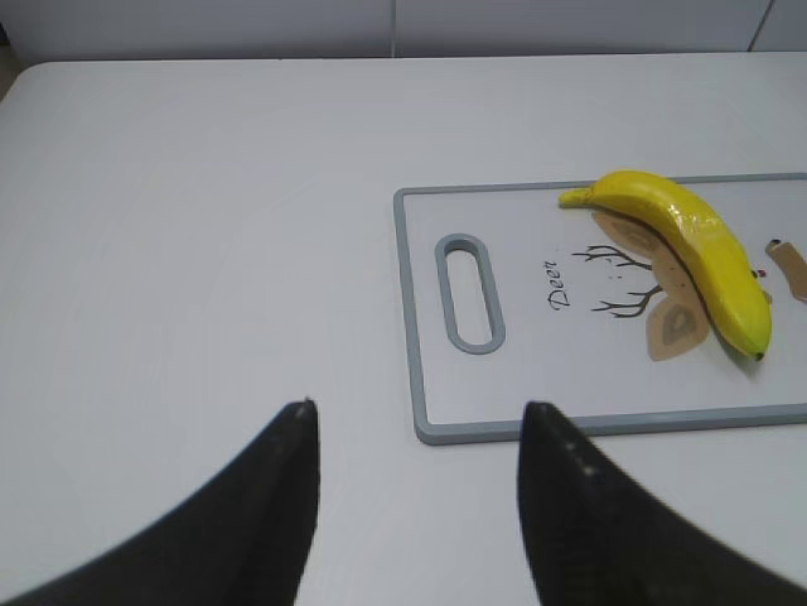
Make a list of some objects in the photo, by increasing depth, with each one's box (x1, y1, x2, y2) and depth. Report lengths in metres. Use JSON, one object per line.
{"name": "white cutting board", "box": [396, 174, 807, 444], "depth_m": 0.410}
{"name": "yellow banana", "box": [560, 170, 772, 360], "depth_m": 0.430}

